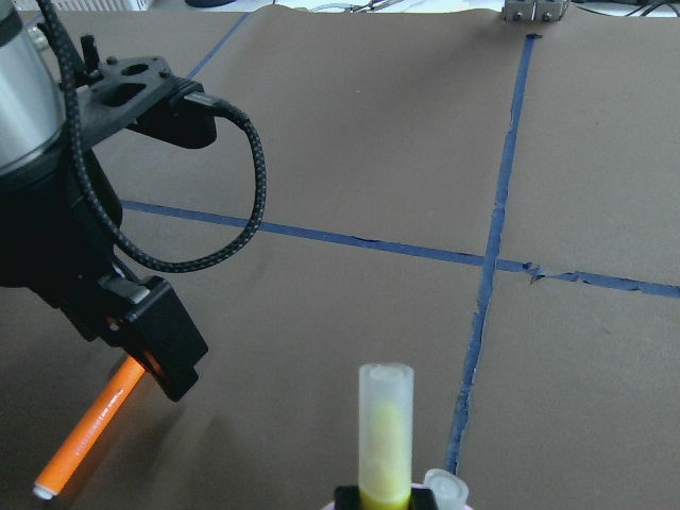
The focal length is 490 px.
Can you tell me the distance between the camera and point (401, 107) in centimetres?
51.9

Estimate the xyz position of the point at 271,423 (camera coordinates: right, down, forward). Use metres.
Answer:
(-0.045, 0.109, 0.316)

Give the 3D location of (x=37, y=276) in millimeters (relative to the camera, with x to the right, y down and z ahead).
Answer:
(-144, 11, 232)

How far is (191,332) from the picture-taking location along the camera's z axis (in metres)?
0.263

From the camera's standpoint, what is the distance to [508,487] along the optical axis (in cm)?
27.3

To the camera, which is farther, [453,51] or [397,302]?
[453,51]

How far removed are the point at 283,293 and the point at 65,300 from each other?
160 millimetres

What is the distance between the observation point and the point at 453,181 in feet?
1.434

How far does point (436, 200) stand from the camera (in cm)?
42.4

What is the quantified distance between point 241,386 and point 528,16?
1.747 feet

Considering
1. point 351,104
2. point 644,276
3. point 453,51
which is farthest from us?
point 453,51

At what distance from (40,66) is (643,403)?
358 mm

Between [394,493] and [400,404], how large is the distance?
0.025m

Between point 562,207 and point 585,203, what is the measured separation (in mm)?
19

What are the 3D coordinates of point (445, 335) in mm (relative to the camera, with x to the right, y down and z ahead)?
(72, 57, 339)

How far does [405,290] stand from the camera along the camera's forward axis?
36.8 centimetres

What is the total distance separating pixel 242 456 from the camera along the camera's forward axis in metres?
0.304

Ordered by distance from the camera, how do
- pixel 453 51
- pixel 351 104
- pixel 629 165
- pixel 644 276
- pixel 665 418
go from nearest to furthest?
pixel 665 418 → pixel 644 276 → pixel 629 165 → pixel 351 104 → pixel 453 51

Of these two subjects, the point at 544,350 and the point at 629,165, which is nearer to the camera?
the point at 544,350

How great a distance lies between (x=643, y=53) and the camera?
52.1 centimetres

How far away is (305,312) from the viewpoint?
14.48 inches

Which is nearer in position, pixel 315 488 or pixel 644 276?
pixel 315 488

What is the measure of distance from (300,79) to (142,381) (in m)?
0.391
